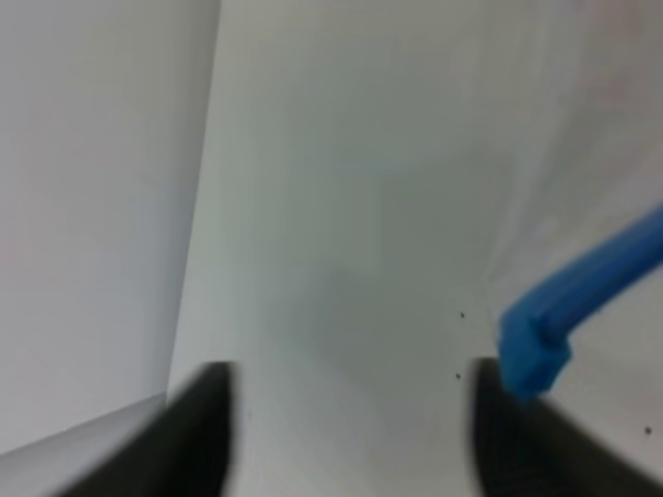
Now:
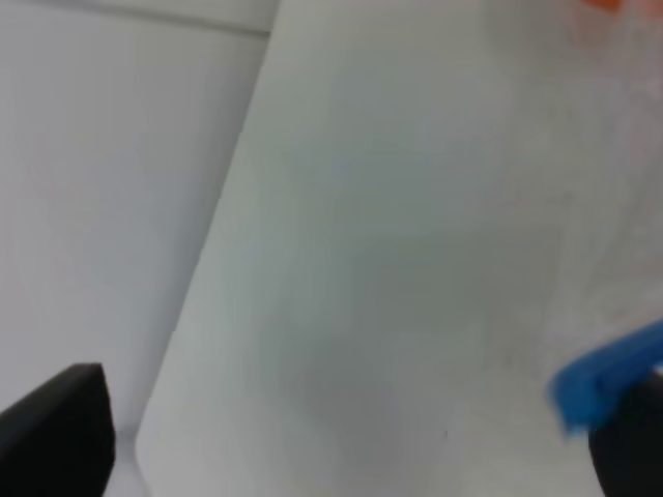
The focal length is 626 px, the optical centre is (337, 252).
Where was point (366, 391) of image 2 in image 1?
[379, 338]
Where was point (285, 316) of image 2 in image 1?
[290, 269]
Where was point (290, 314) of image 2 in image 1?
[295, 266]
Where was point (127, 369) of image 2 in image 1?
[145, 336]
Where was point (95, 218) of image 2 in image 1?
[87, 190]
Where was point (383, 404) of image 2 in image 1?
[398, 349]
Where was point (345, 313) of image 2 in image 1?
[349, 260]
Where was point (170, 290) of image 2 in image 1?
[175, 254]
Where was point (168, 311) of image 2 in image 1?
[177, 275]
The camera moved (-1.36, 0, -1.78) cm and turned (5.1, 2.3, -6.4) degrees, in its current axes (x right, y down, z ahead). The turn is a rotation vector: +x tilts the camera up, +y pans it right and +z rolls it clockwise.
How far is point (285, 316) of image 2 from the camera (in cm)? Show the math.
In image 1: (290, 269)
Lens distortion: small
With the camera's turn undone = (290, 269) rotated by (-5.1, -2.3, 6.4) degrees = (260, 318)
Parallax in x = 260 − 285 = -25 px
Pixels from centre = 260 − 337 = -77 px
Depth = (focal length × move right − pixels from centre × move ahead) ÷ parallax = (626 × (-1.36) − (-77) × (-1.78)) ÷ (-25) = (-851.36 − 137.06) ÷ (-25) = -988.42 ÷ (-25) = 39.5 cm
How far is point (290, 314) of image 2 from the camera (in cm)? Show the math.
In image 1: (295, 266)
Lens distortion: small
With the camera's turn undone = (295, 266) rotated by (-5.1, -2.3, 6.4) degrees = (265, 316)
Parallax in x = 265 − 290 = -25 px
Pixels from centre = 265 − 337 = -72 px
Depth = (focal length × move right − pixels from centre × move ahead) ÷ parallax = (626 × (-1.36) − (-72) × (-1.78)) ÷ (-25) = (-851.36 − 128.16) ÷ (-25) = -979.52 ÷ (-25) = 39.2 cm
